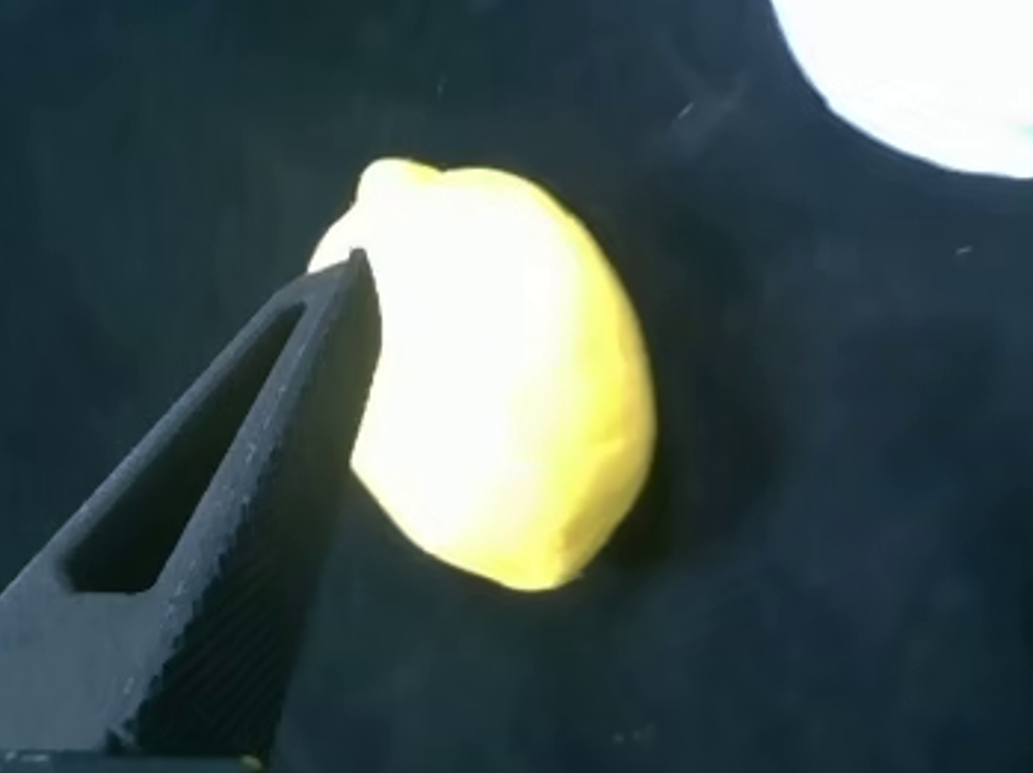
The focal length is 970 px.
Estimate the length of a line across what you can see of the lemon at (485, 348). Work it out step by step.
Real size ~ 8.0 cm
Endpoints: (448, 170), (537, 590)
Size in the image = sqrt((537 - 448)**2 + (590 - 170)**2) = 429 px
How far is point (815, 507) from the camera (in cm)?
20.4
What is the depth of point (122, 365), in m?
0.250
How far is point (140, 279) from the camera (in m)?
0.250
